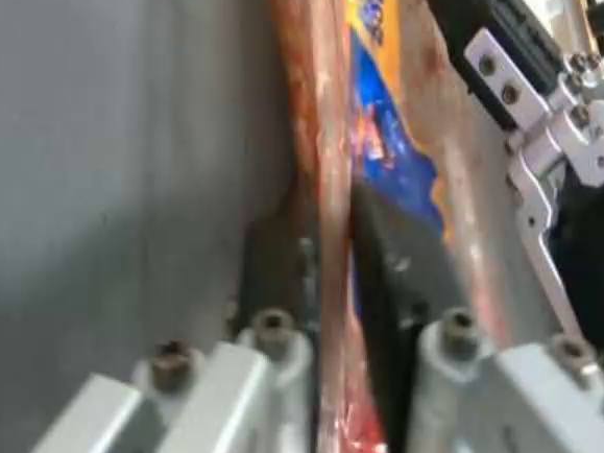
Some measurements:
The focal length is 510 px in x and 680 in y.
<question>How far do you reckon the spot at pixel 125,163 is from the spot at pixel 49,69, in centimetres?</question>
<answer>Around 2.0 cm</answer>
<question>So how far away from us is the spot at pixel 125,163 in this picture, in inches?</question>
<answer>Around 4.2 in</answer>
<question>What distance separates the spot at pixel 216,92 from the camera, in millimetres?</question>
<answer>Around 133 mm</answer>
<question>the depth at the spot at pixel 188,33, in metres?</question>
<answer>Around 0.129 m</answer>
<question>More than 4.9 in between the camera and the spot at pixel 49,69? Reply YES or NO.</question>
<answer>NO</answer>
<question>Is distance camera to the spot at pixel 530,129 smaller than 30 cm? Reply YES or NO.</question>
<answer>YES</answer>
